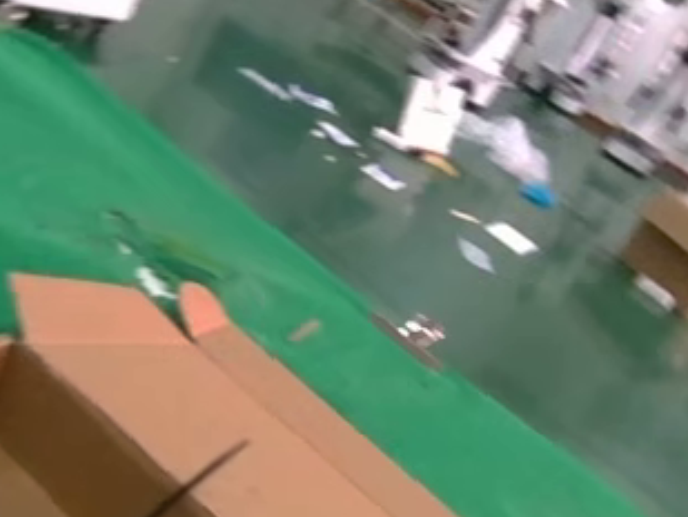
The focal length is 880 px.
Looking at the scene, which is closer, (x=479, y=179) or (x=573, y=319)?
(x=573, y=319)

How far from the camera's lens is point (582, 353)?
3.131 metres

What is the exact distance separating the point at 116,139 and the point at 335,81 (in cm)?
353.4

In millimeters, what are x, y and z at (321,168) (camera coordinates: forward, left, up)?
(3292, 89, 338)

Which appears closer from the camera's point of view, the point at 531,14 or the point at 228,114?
the point at 228,114

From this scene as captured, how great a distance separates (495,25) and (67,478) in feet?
15.920

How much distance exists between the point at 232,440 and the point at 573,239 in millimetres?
3675

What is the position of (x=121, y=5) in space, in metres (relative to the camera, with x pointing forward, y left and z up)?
(2.988, 0.777, 0.880)

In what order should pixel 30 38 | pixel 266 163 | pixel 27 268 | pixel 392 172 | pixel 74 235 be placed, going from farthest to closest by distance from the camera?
1. pixel 392 172
2. pixel 266 163
3. pixel 30 38
4. pixel 74 235
5. pixel 27 268

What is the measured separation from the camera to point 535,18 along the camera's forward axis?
16.554 feet

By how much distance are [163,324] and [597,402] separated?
2505mm

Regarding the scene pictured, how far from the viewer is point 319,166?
10.827 feet

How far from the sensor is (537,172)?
180.16 inches

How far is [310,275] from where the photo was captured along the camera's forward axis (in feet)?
2.381

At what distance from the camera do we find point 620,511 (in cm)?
64.9

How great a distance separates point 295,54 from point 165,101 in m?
1.349

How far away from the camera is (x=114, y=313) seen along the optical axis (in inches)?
19.22

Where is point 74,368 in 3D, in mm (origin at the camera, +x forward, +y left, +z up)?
(396, 125, -51)

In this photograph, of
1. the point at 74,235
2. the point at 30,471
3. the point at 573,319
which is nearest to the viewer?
the point at 30,471

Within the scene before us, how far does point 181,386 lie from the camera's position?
47.0 cm

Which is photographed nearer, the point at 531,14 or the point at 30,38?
the point at 30,38

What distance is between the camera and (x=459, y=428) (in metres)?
0.634

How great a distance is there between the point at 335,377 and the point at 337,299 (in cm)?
11.3
